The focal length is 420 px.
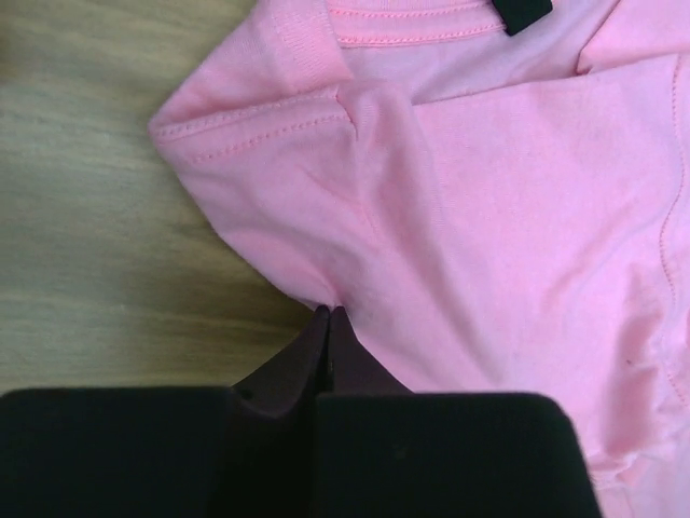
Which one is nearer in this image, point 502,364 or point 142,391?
point 142,391

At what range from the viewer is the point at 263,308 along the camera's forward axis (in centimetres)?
14.4

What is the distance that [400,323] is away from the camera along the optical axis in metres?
0.155

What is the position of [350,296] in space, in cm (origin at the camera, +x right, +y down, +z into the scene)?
(0.1, 1.1, 14.8)

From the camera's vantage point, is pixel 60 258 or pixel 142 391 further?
pixel 60 258

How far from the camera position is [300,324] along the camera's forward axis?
15.0 cm

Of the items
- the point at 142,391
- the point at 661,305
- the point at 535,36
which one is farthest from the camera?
the point at 661,305

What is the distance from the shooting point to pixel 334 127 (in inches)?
5.05

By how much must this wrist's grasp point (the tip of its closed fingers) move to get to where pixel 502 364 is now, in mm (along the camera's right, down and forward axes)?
(72, 23, 28)

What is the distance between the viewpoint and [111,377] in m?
0.135

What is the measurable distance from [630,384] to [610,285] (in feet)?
0.174

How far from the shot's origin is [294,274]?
0.461 feet

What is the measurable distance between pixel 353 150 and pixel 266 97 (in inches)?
1.20

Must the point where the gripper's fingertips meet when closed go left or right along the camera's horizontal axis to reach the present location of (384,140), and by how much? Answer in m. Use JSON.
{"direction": "right", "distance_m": 0.018}

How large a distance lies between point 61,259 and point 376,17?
0.120 metres

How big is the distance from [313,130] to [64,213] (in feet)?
0.248

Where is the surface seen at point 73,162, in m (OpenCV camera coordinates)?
(-0.077, -0.029, 0.117)

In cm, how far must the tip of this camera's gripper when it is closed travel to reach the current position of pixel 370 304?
1.5

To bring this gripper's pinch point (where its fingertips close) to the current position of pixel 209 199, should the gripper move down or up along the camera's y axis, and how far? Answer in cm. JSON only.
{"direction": "up", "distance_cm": 3.8}

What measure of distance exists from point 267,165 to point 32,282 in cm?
7.6

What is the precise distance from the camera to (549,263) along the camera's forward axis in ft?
0.567

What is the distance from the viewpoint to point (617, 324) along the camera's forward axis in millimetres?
194

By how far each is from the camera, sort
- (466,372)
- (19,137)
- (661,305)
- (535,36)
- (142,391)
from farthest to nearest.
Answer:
(661,305), (466,372), (535,36), (19,137), (142,391)

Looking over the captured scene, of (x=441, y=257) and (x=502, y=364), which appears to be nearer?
(x=441, y=257)

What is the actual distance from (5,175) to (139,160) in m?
0.034

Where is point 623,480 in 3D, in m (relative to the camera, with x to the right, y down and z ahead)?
(0.147, 0.115, 0.223)

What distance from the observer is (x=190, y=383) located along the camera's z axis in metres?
0.143
